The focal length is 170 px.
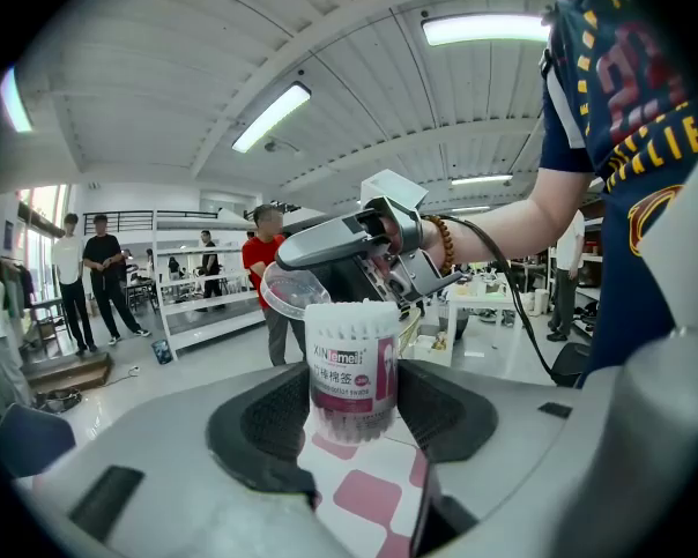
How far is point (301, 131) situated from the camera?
6.350 ft

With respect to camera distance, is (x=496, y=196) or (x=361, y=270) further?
(x=496, y=196)

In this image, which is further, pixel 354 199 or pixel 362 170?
pixel 354 199

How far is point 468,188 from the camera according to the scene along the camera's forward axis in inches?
154.81

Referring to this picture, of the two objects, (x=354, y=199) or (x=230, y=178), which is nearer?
(x=230, y=178)

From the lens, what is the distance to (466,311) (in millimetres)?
1887

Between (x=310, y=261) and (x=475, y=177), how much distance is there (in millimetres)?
4747

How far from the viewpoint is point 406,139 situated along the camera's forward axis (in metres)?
2.138

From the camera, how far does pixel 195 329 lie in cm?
227.7

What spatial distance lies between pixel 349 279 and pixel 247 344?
2693 millimetres

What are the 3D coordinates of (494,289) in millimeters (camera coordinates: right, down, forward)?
(1072, 76, 1066)

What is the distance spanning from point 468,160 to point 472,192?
203.0 cm

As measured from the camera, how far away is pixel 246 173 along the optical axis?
9.120 ft

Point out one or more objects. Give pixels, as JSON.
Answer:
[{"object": "cotton swab container", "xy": [353, 376]}, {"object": "clear lid", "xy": [289, 291]}]

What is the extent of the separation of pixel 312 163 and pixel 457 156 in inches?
105.99

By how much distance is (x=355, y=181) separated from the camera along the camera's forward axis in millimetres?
3791

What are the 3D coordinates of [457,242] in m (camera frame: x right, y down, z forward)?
(0.133, -0.046, 0.191)

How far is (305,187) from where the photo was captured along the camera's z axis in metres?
3.798
